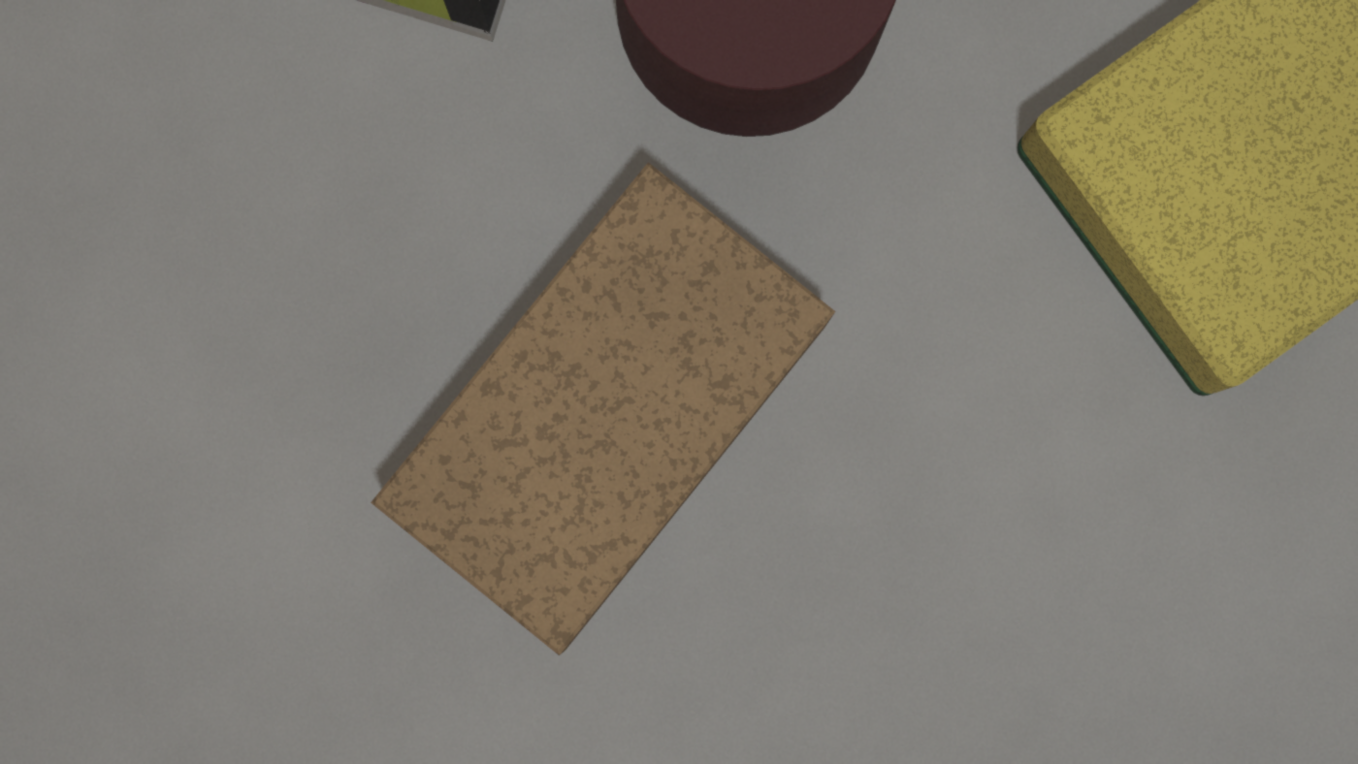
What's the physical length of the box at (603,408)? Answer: 0.093 m
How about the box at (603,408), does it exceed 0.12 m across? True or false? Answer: False
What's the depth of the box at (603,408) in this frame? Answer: 0.493 m
